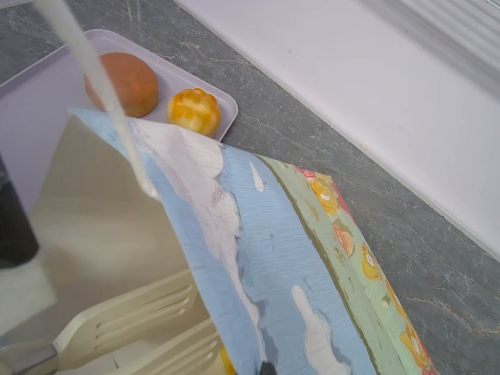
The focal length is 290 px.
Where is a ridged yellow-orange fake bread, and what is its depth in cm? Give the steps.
Pixel: (193, 112)
Endpoints: (170, 100), (220, 118)
Span in pixels = √((220 - 170)² + (118 - 100)²) = 53 px
True span ≈ 7.2 cm
Depth = focal length × true span / span in pixels = 290 × 7.2 / 53 = 39.4 cm
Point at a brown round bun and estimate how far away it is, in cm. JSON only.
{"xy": [134, 80], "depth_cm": 39.2}
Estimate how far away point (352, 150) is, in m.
0.510
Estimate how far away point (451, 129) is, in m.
0.449
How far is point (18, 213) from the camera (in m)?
0.076
